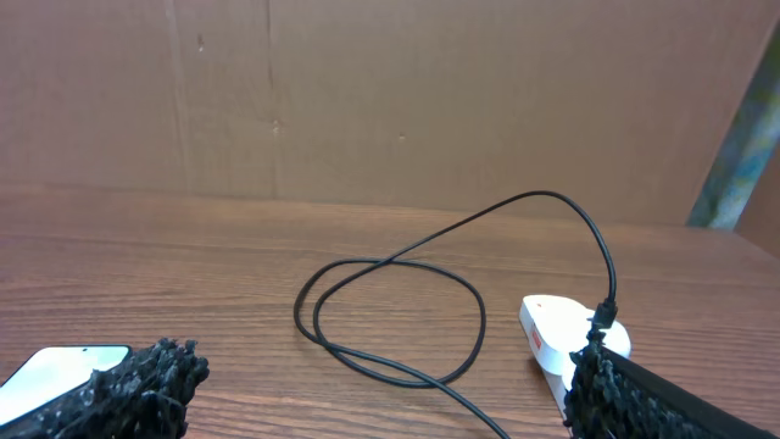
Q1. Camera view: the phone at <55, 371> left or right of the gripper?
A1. Left.

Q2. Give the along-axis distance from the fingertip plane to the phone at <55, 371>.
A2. About 0.152 meters.

